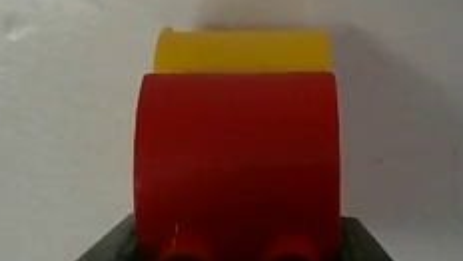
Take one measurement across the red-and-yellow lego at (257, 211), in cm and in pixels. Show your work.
Actual span ≈ 3.2 cm
Edges: (134, 211), (340, 211)
Span in the image = 340 − 134 = 206 px
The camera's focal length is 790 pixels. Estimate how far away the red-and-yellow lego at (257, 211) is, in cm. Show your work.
Depth = focal length × actual span / span in the image = 790 × 3.2 / 206 = 12.3 cm
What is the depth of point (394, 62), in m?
0.169
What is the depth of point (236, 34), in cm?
14.5
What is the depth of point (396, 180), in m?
0.182
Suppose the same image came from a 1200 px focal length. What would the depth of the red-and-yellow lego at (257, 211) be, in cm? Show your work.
Depth = focal length × actual span / span in the image = 1200 × 3.2 / 206 = 18.6 cm
